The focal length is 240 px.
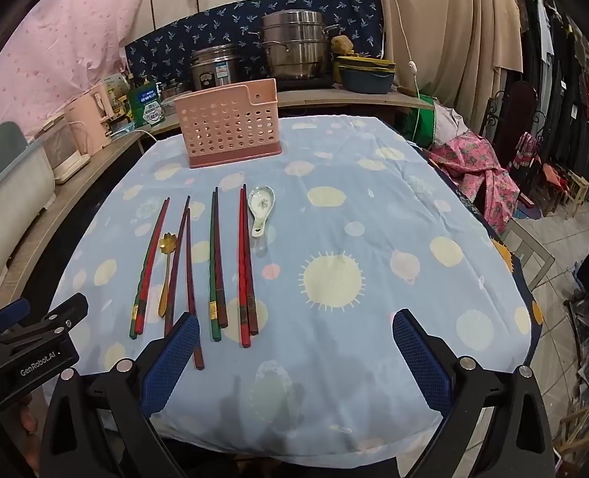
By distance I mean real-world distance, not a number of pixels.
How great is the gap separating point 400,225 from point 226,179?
0.904 feet

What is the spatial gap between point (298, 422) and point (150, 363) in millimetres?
130

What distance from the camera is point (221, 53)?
2.526ft

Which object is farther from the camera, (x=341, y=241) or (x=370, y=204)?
(x=370, y=204)

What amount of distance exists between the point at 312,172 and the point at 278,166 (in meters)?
0.064

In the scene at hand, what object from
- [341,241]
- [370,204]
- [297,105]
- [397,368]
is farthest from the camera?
[297,105]

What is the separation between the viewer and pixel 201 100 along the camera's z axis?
33.7 centimetres

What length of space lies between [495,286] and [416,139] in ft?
2.904

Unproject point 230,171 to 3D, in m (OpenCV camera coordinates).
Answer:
(-0.111, -0.118, 0.395)

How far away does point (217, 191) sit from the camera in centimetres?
35.2

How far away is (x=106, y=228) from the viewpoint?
0.323m

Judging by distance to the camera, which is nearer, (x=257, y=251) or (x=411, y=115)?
(x=257, y=251)

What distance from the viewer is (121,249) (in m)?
0.283

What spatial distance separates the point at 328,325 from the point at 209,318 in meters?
0.111

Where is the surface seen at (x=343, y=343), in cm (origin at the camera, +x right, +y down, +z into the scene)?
(4.1, 8.7, 18.4)

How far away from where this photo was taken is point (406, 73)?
92.7 cm

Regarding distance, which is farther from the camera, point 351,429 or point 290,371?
point 290,371

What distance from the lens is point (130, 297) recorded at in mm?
226

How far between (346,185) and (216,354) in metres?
0.279

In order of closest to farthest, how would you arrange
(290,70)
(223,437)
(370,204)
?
(223,437) → (370,204) → (290,70)

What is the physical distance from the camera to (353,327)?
19.4cm

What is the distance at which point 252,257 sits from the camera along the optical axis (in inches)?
10.12

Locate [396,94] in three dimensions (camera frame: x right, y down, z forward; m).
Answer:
(0.424, -0.613, 0.804)
